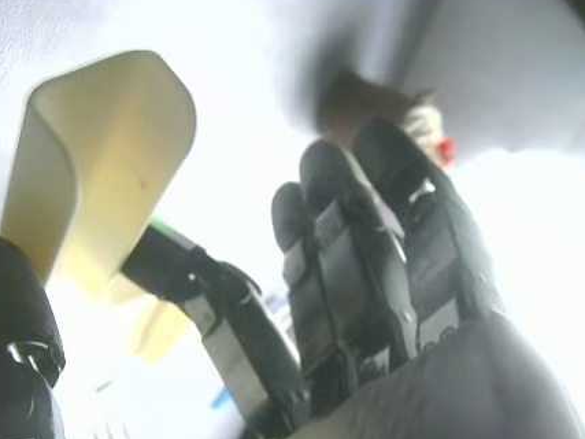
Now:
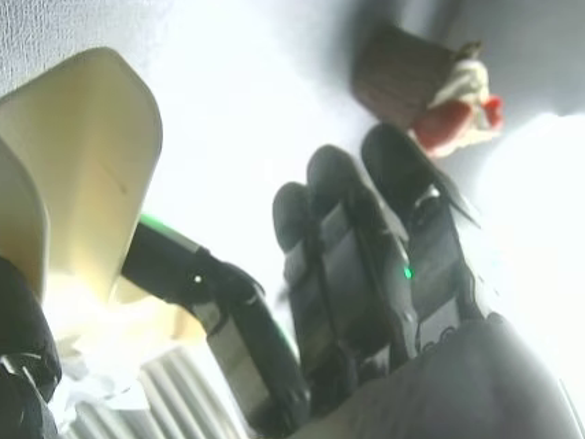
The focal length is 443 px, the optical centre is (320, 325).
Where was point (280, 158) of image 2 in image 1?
[251, 194]
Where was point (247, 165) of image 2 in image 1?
[219, 202]
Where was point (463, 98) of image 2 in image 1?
[418, 139]
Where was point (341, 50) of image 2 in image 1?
[305, 96]
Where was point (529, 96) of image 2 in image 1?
[481, 134]
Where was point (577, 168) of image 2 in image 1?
[527, 198]
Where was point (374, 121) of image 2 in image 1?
hidden
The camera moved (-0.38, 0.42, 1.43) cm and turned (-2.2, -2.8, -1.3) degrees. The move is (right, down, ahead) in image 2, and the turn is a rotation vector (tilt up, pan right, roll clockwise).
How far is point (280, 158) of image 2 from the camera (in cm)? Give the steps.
In image 1: (251, 194)
Lens distortion: small
Corrected for the turn = (251, 194) rotated by (2.2, 2.8, 1.3) degrees = (276, 175)
Shift in y = 175 − 158 = 17 px
Pixels from centre = 175 − 325 = -150 px
Depth = (focal length × move down − pixels from centre × move ahead) ÷ shift = (443 × 0.42 − (-150) × 1.43) ÷ 17 = (186.06 − (-214.5)) ÷ 17 = 400.56 ÷ 17 = 23.6 cm
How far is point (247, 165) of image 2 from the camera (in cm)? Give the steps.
In image 1: (219, 202)
Lens distortion: small
Corrected for the turn = (219, 202) rotated by (2.2, 2.8, 1.3) degrees = (244, 183)
Shift in y = 183 − 165 = 18 px
Pixels from centre = 183 − 325 = -142 px
Depth = (focal length × move down − pixels from centre × move ahead) ÷ shift = (443 × 0.42 − (-142) × 1.43) ÷ 18 = (186.06 − (-203.06)) ÷ 18 = 389.12 ÷ 18 = 21.6 cm
